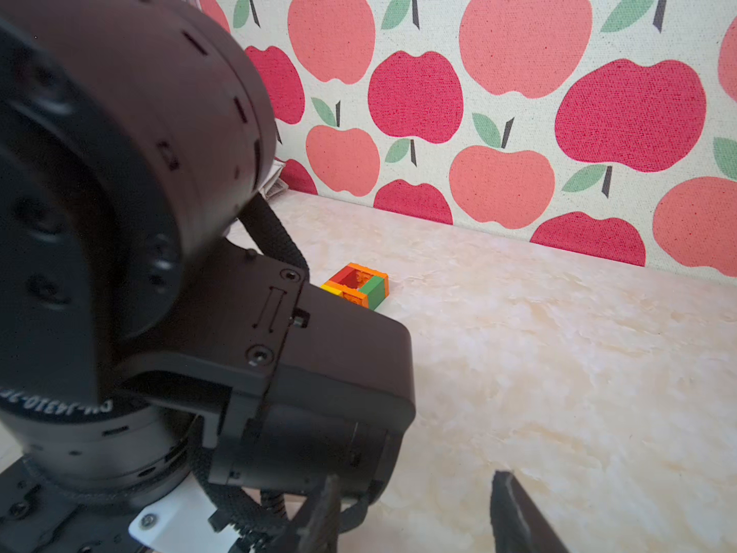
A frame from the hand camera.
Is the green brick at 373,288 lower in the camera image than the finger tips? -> no
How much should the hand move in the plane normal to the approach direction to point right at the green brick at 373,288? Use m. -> 0.053 meters to the left; 0.102 meters down
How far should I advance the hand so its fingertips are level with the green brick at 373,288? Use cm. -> 34.6 centimeters
